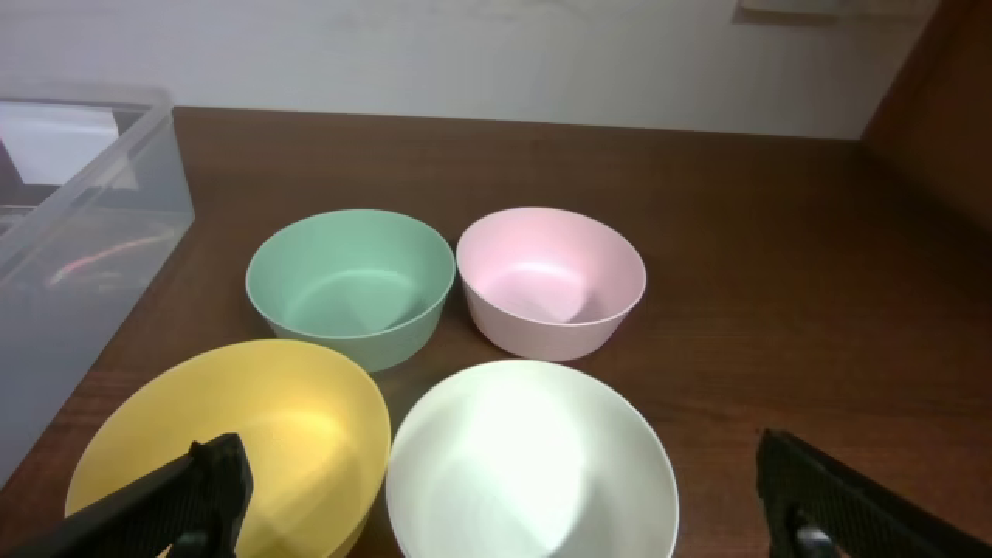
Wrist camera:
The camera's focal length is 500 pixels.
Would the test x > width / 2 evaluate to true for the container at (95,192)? no
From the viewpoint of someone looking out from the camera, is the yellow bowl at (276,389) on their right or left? left
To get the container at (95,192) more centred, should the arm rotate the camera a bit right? no
